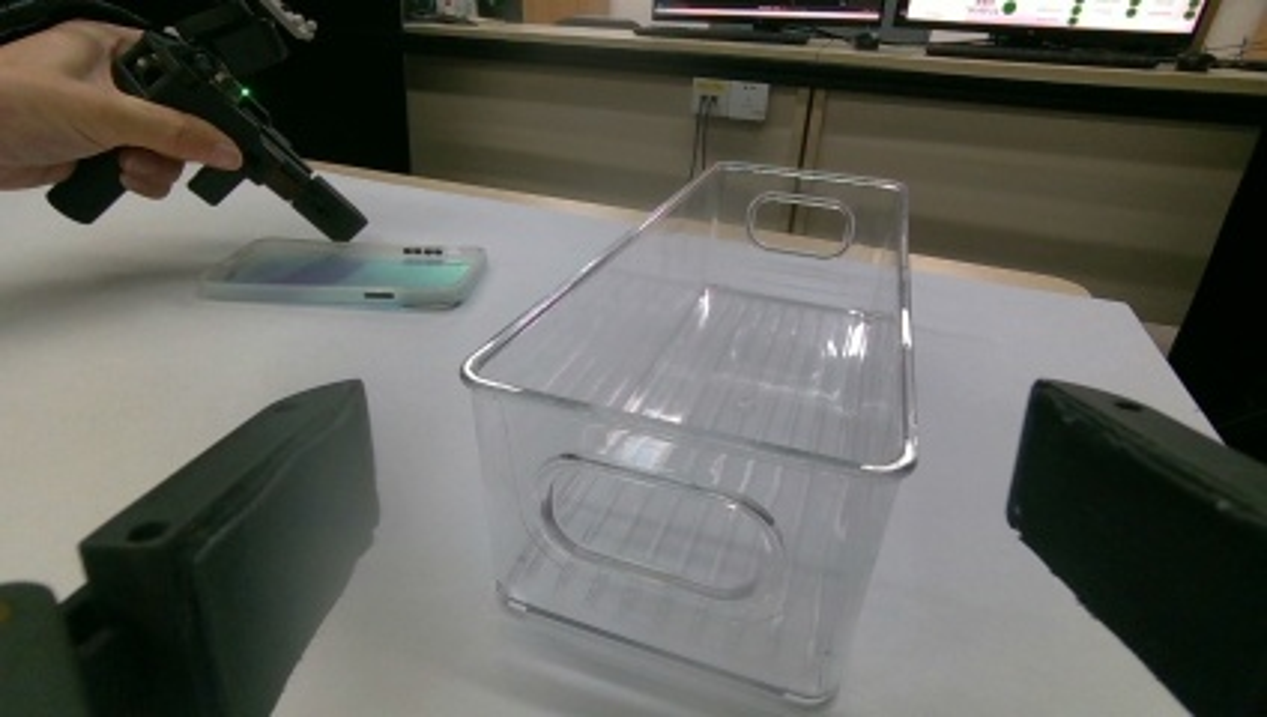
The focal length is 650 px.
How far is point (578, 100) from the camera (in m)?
1.562
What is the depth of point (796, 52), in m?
1.173
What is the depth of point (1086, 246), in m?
1.379
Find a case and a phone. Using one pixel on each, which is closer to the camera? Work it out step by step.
Case: pixel (691, 392), depth ~ 28.2 cm
Phone: pixel (282, 270), depth ~ 36.7 cm
Comparison: 28.2 < 36.7
Answer: case
